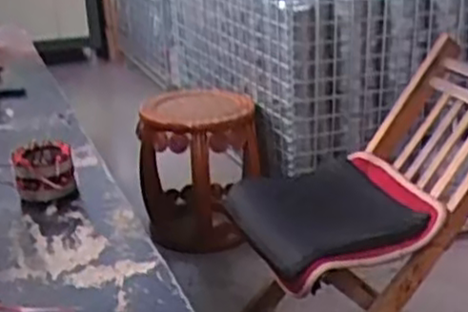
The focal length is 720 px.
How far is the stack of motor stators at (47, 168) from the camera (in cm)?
107.9
